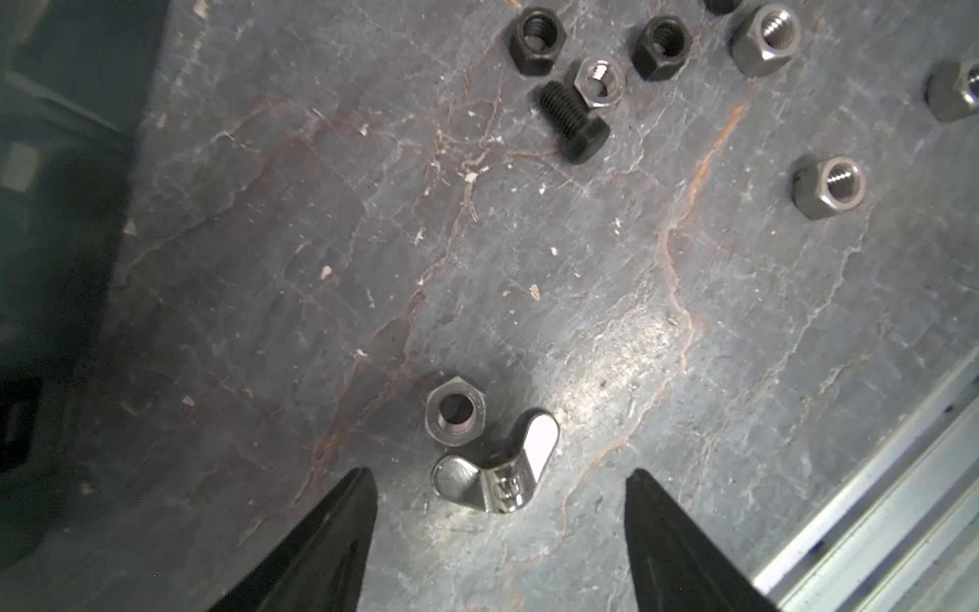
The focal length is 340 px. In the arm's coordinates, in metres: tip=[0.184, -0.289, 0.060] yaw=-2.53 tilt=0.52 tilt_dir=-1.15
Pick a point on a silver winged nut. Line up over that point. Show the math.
Silver winged nut: pixel (495, 477)
Where the gripper would land: (479, 428)
Error right in the picture ≈ 0.005 m
Error up in the picture ≈ -0.014 m
Picture right, in the arm's axes = (cos(yaw), sin(yaw)) = (cos(-2.53), sin(-2.53)) = (-0.819, -0.574)
Picture up, in the arm's axes = (-sin(yaw), cos(yaw)) = (0.574, -0.819)
Move = error right · picture right + error up · picture up = 0.005 · (-0.819, -0.574) + (-0.014) · (0.574, -0.819) = (-0.012, 0.009) m
New position = tip + move = (0.184, -0.289) + (-0.012, 0.009) = (0.172, -0.280) m
Length of the move = √((-0.012)² + 0.009²) = 0.015 m
Lined up before moving (within 0.02 m)? 0.015 < 0.02, so yes
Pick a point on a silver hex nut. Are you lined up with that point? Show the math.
Silver hex nut: pixel (455, 411)
Where the gripper would land: (479, 428)
Error right in the picture ≈ -0.010 m
Error up in the picture ≈ 0.007 m
Picture right, in the arm's axes = (cos(yaw), sin(yaw)) = (cos(-2.53), sin(-2.53)) = (-0.819, -0.574)
Picture up, in the arm's axes = (-sin(yaw), cos(yaw)) = (0.574, -0.819)
Move = error right · picture right + error up · picture up = -0.010 · (-0.819, -0.574) + 0.007 · (0.574, -0.819) = (0.012, 0.000) m
New position = tip + move = (0.184, -0.289) + (0.012, 0.000) = (0.196, -0.289) m
Length of the move = √(0.012² + 0.000²) = 0.012 m
Lined up (within 0.02 m)? 0.012 < 0.02, so yes
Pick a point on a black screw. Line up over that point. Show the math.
Black screw: pixel (572, 121)
Where the gripper would land: (479, 428)
Error right in the picture ≈ 0.037 m
Error up in the picture ≈ 0.119 m
Picture right, in the arm's axes = (cos(yaw), sin(yaw)) = (cos(-2.53), sin(-2.53)) = (-0.819, -0.574)
Picture up, in the arm's axes = (-sin(yaw), cos(yaw)) = (0.574, -0.819)
Move = error right · picture right + error up · picture up = 0.037 · (-0.819, -0.574) + 0.119 · (0.574, -0.819) = (0.038, -0.119) m
New position = tip + move = (0.184, -0.289) + (0.038, -0.119) = (0.222, -0.408) m
Length of the move = √(0.038² + (-0.119)²) = 0.125 m
Lined up before moving (within 0.02 m)? 0.125 ≥ 0.02, so no
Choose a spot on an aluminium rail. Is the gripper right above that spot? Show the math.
Aluminium rail: pixel (900, 504)
Where the gripper would land: (479, 428)
Error right in the picture ≈ 0.204 m
Error up in the picture ≈ -0.043 m
Picture right, in the arm's axes = (cos(yaw), sin(yaw)) = (cos(-2.53), sin(-2.53)) = (-0.819, -0.574)
Picture up, in the arm's axes = (-sin(yaw), cos(yaw)) = (0.574, -0.819)
Move = error right · picture right + error up · picture up = 0.204 · (-0.819, -0.574) + (-0.043) · (0.574, -0.819) = (-0.192, -0.082) m
New position = tip + move = (0.184, -0.289) + (-0.192, -0.082) = (-0.008, -0.371) m
Length of the move = √((-0.192)² + (-0.082)²) = 0.209 m
Lined up (within 0.02 m)? 0.209 ≥ 0.02, so no
